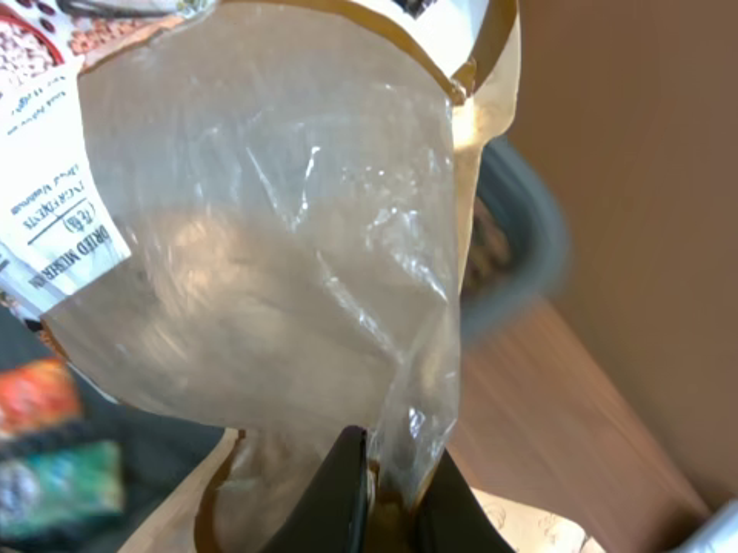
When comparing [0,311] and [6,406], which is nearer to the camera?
[6,406]

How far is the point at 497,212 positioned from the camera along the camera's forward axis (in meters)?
0.362

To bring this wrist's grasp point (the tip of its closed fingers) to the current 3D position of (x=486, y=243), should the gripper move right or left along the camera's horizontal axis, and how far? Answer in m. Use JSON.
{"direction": "right", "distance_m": 0.086}

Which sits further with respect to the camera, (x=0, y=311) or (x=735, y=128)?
(x=735, y=128)

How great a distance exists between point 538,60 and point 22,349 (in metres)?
0.626

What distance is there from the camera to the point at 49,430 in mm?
386

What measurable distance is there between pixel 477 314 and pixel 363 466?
0.701 feet

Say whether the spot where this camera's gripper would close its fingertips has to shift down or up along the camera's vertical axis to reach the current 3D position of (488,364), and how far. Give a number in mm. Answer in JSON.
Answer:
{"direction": "down", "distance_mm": 75}

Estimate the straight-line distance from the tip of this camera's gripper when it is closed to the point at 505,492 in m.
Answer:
0.513

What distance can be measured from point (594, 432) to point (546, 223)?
0.405m

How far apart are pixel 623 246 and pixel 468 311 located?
1.357 feet

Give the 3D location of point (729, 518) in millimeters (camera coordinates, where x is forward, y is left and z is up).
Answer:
(526, -395, -265)

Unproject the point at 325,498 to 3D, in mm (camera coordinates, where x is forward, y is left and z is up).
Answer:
(66, 6, -29)

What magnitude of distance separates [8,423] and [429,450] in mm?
410

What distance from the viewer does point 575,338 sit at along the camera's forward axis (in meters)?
0.678

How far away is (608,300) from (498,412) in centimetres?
21.7

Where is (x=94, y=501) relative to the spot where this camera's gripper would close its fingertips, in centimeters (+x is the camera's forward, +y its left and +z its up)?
(27.0, 20.1, -12.9)

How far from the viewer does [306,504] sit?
6.5 cm

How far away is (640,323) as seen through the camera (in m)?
0.619

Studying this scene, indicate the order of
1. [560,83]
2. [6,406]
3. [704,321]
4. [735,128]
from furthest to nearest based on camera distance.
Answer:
[560,83] > [704,321] > [735,128] > [6,406]

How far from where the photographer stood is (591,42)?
550 millimetres

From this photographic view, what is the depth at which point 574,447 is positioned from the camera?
597 mm

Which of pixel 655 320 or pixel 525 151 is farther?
pixel 525 151

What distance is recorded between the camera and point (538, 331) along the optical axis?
663 mm

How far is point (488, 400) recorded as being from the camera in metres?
0.588

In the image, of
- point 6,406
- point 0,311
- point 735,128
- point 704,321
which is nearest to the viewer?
point 6,406

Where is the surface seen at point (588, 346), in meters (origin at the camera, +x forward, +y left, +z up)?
(0.682, -0.305, -0.097)
